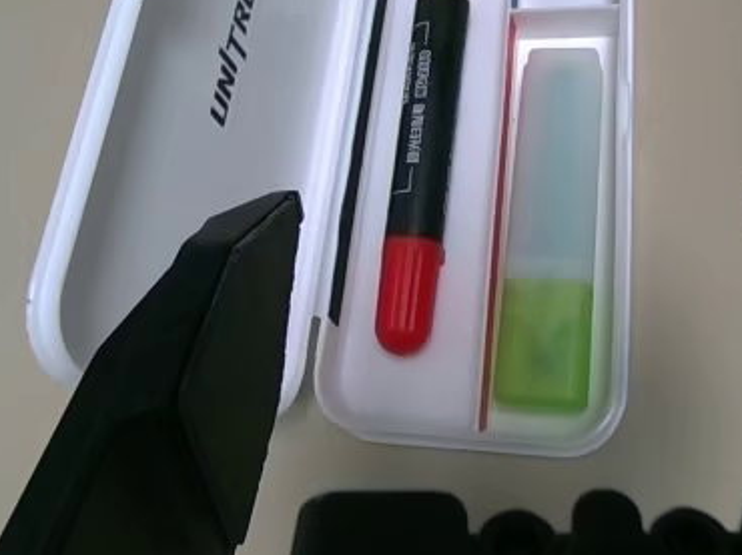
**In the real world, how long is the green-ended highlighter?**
about 11.4 centimeters

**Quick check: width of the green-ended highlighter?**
about 2.5 centimeters

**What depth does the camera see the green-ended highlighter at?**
about 22.5 centimeters

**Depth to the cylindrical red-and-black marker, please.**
about 25.4 centimeters

